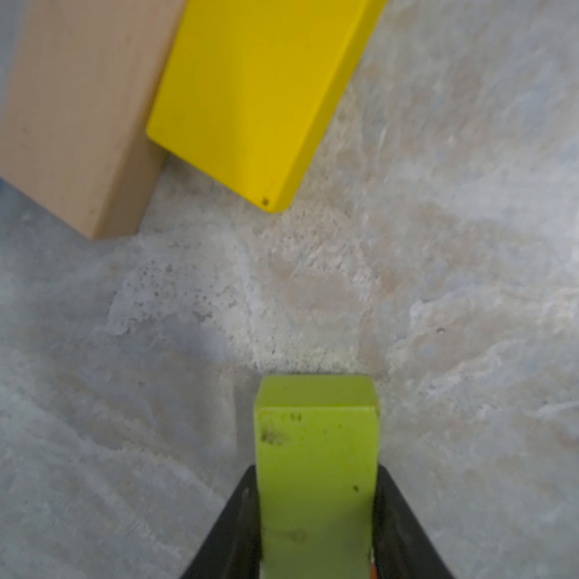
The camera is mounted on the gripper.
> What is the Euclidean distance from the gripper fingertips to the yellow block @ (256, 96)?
about 93 mm
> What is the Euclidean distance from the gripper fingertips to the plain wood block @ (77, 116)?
about 102 mm
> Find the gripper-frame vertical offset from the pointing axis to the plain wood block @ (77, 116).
up 89 mm
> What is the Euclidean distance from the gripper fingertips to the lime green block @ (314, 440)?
about 27 mm
